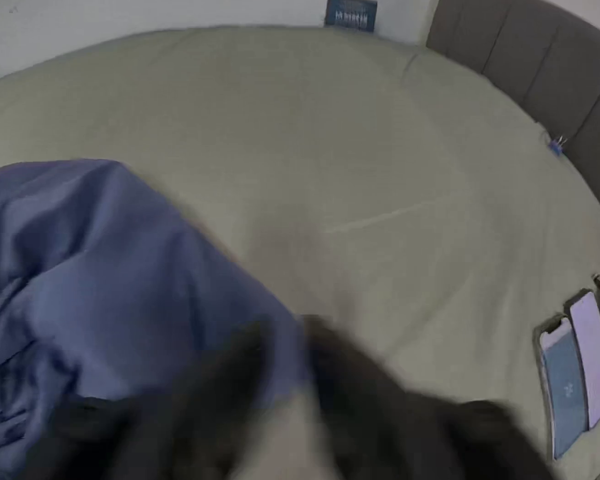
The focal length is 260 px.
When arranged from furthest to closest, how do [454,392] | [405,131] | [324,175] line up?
[405,131] > [324,175] > [454,392]

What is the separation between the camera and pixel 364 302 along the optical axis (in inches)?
6.32

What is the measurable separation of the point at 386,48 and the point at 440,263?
59.4 cm

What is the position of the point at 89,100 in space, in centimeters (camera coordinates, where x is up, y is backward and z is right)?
(19.3, -26.0, -31.1)

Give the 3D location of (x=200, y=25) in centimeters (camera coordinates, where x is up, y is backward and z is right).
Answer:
(64.8, -57.0, -30.6)

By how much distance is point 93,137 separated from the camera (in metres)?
0.214

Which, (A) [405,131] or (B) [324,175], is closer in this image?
(B) [324,175]

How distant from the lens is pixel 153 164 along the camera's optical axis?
20.2 cm

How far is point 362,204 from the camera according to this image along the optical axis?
0.203 metres

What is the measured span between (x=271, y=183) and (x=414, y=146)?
0.168m

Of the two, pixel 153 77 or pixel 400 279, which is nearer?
pixel 400 279

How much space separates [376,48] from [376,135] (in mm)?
413

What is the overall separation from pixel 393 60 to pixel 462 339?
21.10 inches

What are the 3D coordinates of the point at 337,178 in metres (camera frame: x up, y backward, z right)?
(0.052, -0.216, 0.032)

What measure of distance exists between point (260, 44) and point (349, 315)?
0.533 m

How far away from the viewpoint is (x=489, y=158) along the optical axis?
261mm

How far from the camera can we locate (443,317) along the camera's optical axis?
0.522ft

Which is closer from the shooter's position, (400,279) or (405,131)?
(400,279)

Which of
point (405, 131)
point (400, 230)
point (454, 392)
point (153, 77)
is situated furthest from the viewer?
point (153, 77)

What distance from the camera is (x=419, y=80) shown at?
37.7 cm

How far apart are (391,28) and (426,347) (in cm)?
97.0

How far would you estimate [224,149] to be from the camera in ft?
0.730

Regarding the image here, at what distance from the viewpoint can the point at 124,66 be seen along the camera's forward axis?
33.7cm
